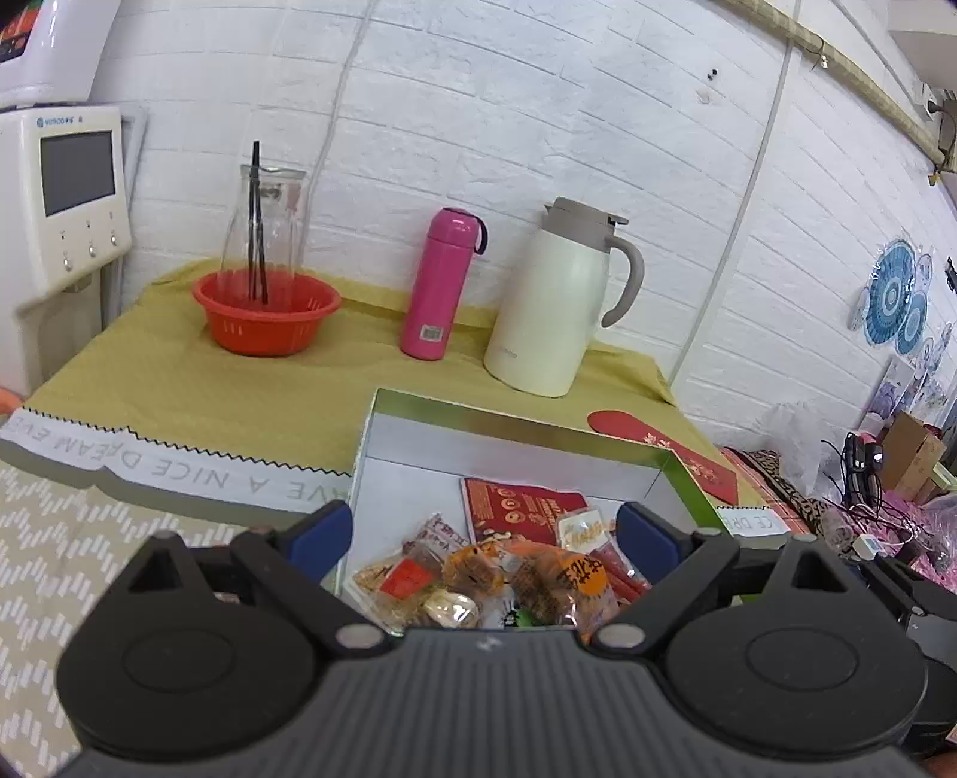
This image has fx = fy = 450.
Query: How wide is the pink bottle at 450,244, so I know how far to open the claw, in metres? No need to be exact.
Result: 0.06m
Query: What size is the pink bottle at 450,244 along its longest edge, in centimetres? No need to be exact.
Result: 20cm
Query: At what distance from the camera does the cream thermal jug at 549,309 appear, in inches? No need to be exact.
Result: 22in
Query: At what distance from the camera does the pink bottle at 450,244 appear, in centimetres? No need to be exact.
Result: 53cm
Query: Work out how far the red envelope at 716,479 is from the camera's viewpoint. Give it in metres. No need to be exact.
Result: 0.53m
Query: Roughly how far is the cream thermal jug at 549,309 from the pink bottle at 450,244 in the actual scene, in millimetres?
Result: 151mm
